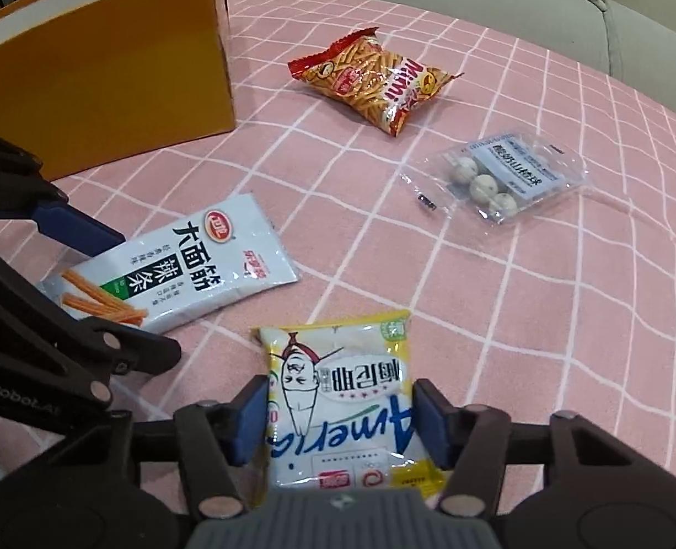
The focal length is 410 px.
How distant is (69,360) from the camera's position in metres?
0.10

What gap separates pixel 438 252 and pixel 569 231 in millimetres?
87

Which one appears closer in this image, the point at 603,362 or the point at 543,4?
the point at 603,362

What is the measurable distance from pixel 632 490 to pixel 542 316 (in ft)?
0.47

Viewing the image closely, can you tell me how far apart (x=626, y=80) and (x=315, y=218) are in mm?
502

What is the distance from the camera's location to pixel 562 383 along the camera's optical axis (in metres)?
0.16

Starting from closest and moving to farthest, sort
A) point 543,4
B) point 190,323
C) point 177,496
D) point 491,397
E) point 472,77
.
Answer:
point 177,496
point 491,397
point 190,323
point 472,77
point 543,4

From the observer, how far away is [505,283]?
195 mm

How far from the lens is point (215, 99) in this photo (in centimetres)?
24.4

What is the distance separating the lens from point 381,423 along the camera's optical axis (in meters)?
0.13

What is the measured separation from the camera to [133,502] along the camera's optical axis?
0.05 metres

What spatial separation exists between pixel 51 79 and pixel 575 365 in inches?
13.13

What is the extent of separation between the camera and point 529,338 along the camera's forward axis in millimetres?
176

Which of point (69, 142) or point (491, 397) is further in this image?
point (69, 142)

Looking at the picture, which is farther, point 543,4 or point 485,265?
point 543,4

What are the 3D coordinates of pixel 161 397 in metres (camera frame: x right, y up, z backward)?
(-0.077, -0.052, -0.161)

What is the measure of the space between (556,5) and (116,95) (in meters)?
0.69

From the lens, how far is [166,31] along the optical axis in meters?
0.20

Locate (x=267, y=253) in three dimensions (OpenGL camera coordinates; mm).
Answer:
(-34, 10, -199)

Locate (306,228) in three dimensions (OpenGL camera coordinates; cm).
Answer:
(-1.6, 2.4, -21.7)

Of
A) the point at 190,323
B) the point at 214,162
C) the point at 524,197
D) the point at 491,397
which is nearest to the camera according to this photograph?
the point at 491,397

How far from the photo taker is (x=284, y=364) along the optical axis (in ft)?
0.46

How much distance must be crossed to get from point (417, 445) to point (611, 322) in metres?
0.13
